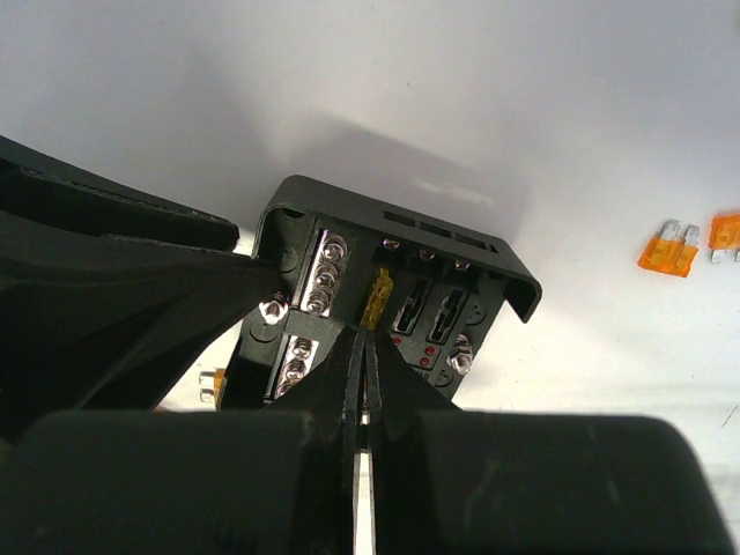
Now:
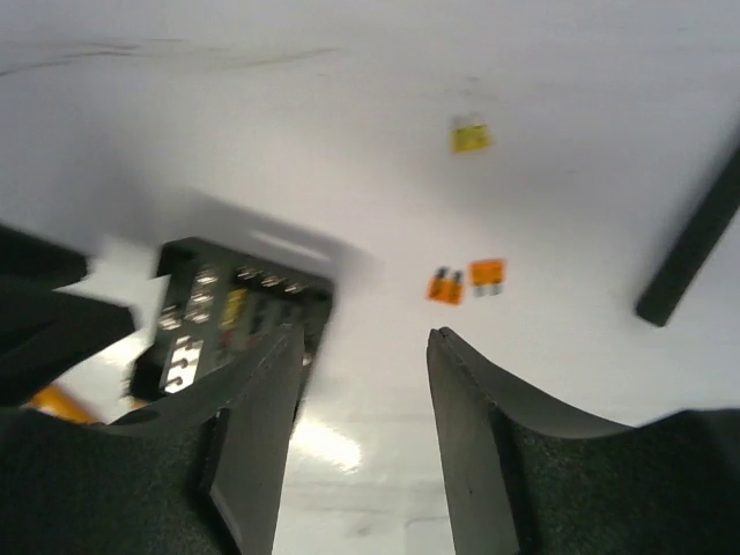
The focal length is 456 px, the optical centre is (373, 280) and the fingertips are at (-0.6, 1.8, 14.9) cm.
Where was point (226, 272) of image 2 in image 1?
[360, 241]
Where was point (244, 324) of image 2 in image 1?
[389, 317]
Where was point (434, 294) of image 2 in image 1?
[650, 259]
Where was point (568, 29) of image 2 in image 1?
out of view
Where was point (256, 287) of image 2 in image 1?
[408, 262]
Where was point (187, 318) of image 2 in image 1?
[302, 308]
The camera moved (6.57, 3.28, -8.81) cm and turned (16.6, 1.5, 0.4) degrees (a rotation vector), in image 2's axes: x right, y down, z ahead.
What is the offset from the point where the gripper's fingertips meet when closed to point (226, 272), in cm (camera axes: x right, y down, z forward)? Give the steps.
In image 1: (360, 241)
Lens distortion: small
Without the rotation = (360, 241) rotated by (-16.6, -1.5, -0.4) degrees = (348, 375)
Parallax in x = 348 - 226 = 122 px
Pixels from centre = 348 - 373 = -25 px
Depth = (focal length * move right - pixels from centre * move ahead) / parallax = (456 * 6.57 - (-25) * (-8.81)) / 122 = (2995.92 - 220.25) / 122 = 2775.67 / 122 = 22.8 cm
Right of the camera = (x - centre x) * depth / focal length = (226 - 373) * 22.8 / 456 = -7.3 cm
Down from the camera = (y - centre y) * depth / focal length = (272 - 280) * 22.8 / 456 = -0.4 cm
Offset = (right, down, depth) - fingertips = (-7.3, -0.4, 22.8) - (-0.6, 1.8, 14.9) = (-6.7, -2.2, 7.9) cm
If I closed now, would that point be between the fingertips? no
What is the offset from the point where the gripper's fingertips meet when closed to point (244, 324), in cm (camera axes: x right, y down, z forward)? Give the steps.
In image 1: (389, 317)
Lens distortion: small
Without the rotation = (389, 317) rotated by (-16.6, -1.5, -0.4) degrees = (378, 457)
Parallax in x = 378 - 244 = 134 px
Pixels from centre = 378 - 373 = 5 px
Depth = (focal length * move right - pixels from centre * move ahead) / parallax = (456 * 6.57 - 5 * (-8.81)) / 134 = (2995.92 - (-44.05)) / 134 = 3039.97 / 134 = 22.7 cm
Right of the camera = (x - centre x) * depth / focal length = (244 - 373) * 22.7 / 456 = -6.4 cm
Down from the camera = (y - centre y) * depth / focal length = (324 - 280) * 22.7 / 456 = 2.2 cm
Offset = (right, down, depth) - fingertips = (-6.4, 2.2, 22.7) - (-0.6, 1.8, 14.9) = (-5.8, 0.4, 7.8) cm
If I closed now, would that point be between the fingertips? no
